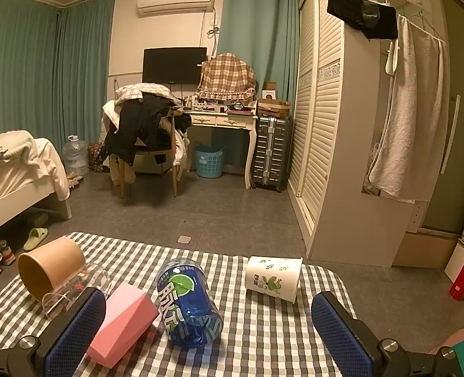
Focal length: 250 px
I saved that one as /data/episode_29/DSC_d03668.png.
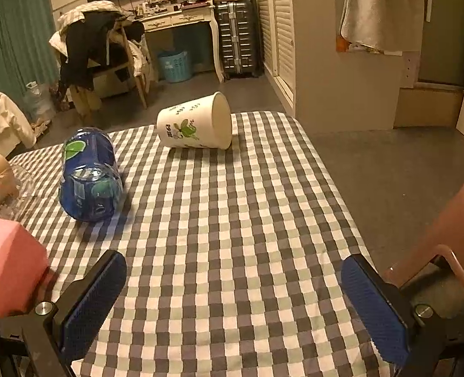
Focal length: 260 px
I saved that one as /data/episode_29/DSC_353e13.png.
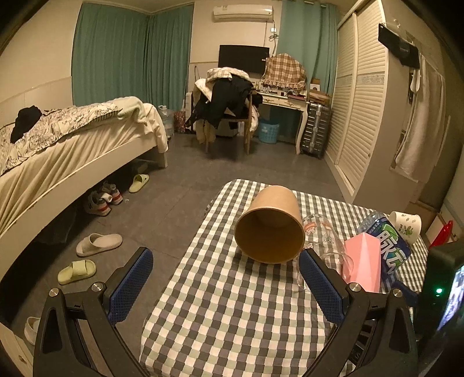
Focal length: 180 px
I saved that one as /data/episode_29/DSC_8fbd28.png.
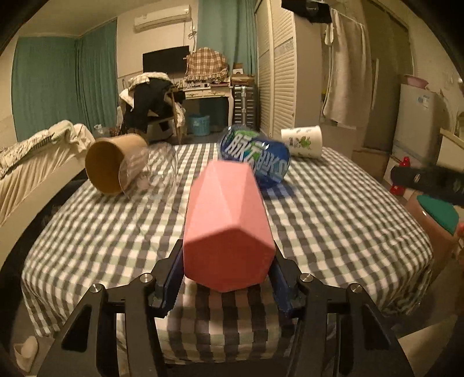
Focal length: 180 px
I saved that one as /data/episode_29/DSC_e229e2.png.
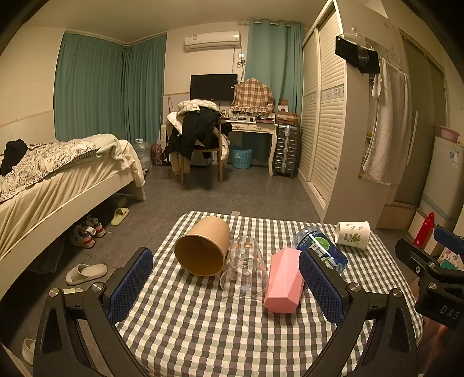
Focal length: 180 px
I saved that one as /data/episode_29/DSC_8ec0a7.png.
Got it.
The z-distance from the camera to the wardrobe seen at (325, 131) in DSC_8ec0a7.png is 1.5 m.
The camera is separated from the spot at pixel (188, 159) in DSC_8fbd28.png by 1.8 m.
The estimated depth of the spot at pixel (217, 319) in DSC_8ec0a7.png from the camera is 0.2 m.
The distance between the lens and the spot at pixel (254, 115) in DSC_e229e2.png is 2.1 m.
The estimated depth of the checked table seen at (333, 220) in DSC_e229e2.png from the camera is 0.2 m.
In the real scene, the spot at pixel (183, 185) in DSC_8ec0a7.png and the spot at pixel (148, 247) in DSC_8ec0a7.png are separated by 1.1 m, point to point.
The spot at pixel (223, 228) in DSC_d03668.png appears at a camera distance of 1.7 m.
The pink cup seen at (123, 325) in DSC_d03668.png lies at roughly 0.2 m from the camera.
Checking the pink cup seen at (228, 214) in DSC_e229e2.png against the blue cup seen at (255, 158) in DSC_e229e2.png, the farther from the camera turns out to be the blue cup.
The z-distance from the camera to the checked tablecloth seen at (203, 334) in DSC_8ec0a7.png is 0.2 m.
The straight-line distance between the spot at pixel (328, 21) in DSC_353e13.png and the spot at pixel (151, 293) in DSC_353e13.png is 1.2 m.
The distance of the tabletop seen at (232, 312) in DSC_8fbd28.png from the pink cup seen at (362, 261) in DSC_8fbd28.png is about 0.2 m.
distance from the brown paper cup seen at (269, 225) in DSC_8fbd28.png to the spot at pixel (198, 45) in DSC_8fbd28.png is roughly 3.1 m
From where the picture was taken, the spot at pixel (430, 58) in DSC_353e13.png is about 1.0 m away.
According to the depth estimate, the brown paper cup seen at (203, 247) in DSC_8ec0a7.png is 0.3 m from the camera.
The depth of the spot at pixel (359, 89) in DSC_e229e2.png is 0.9 m.
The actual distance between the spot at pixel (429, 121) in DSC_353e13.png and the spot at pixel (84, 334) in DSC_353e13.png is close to 1.8 m.
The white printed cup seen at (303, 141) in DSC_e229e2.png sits 0.3 m from the camera.
